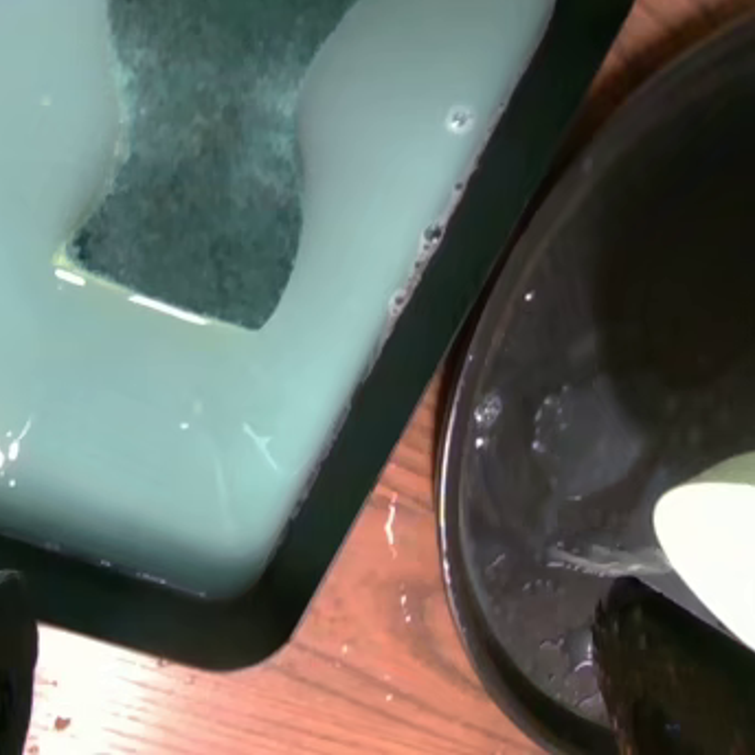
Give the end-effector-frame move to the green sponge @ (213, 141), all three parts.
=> Left: 32 millimeters, up: 35 millimeters, forward: 163 millimeters.
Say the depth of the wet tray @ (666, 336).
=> 287 millimeters.
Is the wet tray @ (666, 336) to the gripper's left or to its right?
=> Right.
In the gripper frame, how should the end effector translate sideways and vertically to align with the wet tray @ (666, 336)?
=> Right: 141 millimeters, down: 45 millimeters.
